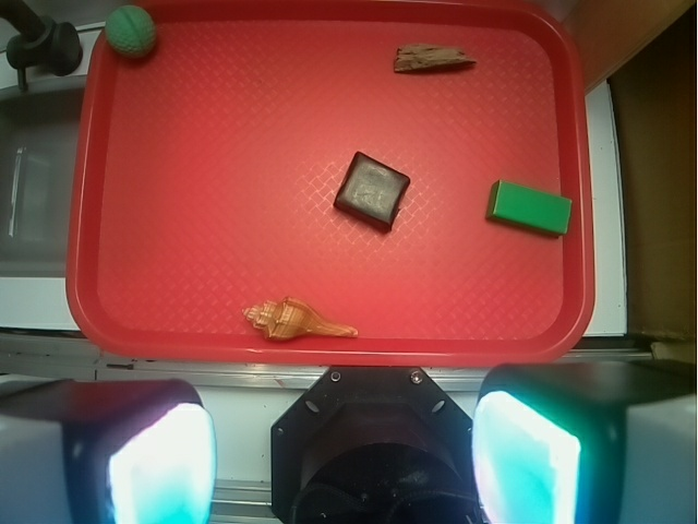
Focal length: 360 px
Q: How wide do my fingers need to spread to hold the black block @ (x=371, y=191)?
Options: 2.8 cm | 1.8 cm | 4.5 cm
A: 4.5 cm
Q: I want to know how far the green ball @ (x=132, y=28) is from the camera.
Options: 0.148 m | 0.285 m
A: 0.285 m
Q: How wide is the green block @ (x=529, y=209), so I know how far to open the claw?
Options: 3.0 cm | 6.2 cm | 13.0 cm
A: 3.0 cm
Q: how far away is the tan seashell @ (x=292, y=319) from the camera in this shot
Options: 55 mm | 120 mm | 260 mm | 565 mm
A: 260 mm
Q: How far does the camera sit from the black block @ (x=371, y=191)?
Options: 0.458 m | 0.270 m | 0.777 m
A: 0.270 m
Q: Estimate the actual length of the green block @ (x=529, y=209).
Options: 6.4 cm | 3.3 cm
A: 6.4 cm
